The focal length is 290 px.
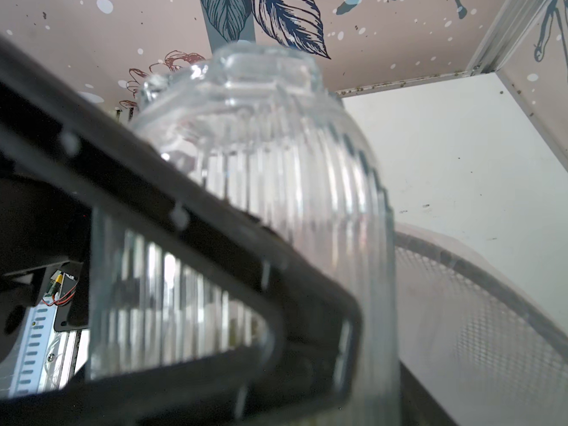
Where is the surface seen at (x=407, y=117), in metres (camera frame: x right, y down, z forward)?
(0.221, -0.164, 0.555)

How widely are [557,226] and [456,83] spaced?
28.0cm

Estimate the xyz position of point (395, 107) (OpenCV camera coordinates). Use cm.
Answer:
(20.5, -18.7, 56.6)

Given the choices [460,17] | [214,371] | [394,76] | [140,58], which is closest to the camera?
[214,371]

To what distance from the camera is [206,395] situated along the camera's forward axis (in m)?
0.039

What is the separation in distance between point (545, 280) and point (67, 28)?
2.614 feet

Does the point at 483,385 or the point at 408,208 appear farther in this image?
the point at 408,208

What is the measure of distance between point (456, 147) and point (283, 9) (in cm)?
36.3

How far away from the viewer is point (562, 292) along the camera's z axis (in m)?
0.432

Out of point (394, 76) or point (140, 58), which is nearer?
point (140, 58)

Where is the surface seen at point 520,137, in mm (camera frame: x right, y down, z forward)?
(386, -120, 533)

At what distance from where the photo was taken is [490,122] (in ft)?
1.792

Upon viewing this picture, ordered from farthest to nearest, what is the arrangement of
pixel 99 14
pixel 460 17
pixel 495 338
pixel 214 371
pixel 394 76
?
pixel 394 76
pixel 460 17
pixel 99 14
pixel 495 338
pixel 214 371

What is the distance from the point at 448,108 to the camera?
0.562 m

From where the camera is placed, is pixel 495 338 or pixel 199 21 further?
pixel 199 21

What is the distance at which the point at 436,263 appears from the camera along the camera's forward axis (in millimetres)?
170

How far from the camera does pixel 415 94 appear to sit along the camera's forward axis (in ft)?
1.897

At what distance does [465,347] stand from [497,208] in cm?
36.0

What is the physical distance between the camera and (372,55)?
589 millimetres

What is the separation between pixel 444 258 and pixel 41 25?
62.9 centimetres

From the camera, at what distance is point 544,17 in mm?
531

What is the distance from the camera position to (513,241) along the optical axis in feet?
1.509

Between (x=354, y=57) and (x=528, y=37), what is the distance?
29.3cm
